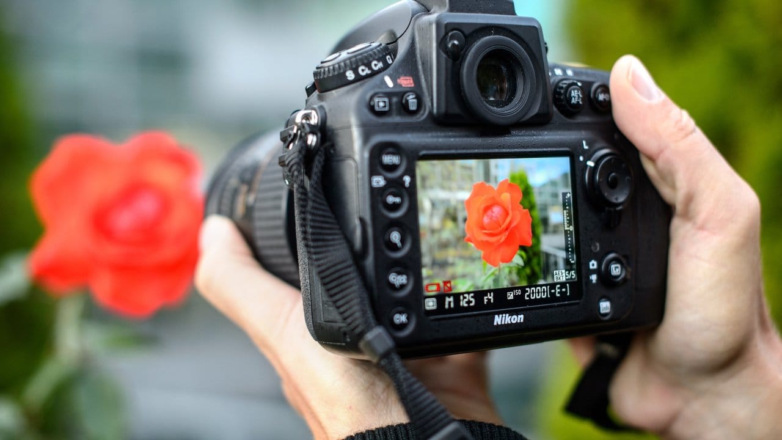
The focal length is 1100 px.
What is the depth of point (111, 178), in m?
0.602
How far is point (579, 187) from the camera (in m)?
0.475
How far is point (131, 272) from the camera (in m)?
0.597
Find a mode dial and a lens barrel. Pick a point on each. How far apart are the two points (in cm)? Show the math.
Mode dial: at (352, 66), depth ≈ 43.8 cm
Lens barrel: at (259, 203), depth ≈ 53.4 cm
Gap in the image plane ≈ 7.2 cm
Depth gap = 53.4 - 43.8 = 9.6 cm
Total distance = sqrt(gap in the image plane^2 + depth gap^2) = sqrt(7.2^2 + 9.6^2) = 12.0 cm
